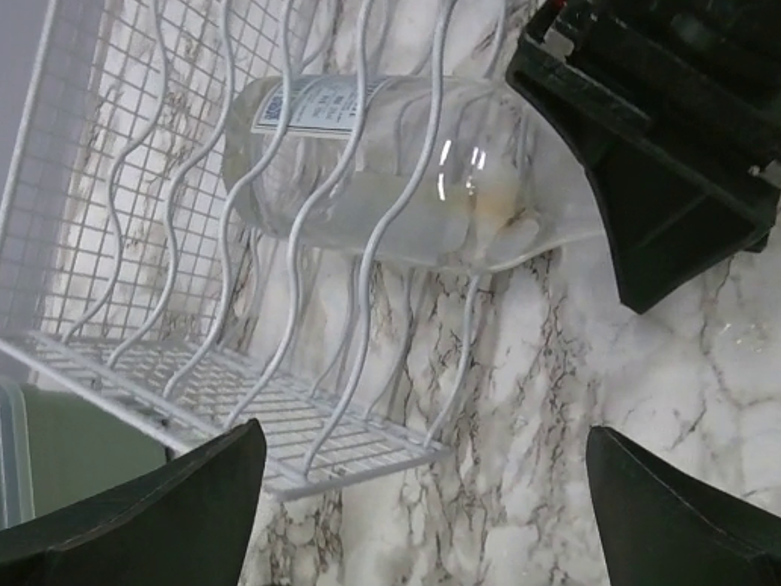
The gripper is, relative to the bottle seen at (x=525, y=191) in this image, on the left.
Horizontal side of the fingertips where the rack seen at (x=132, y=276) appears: left
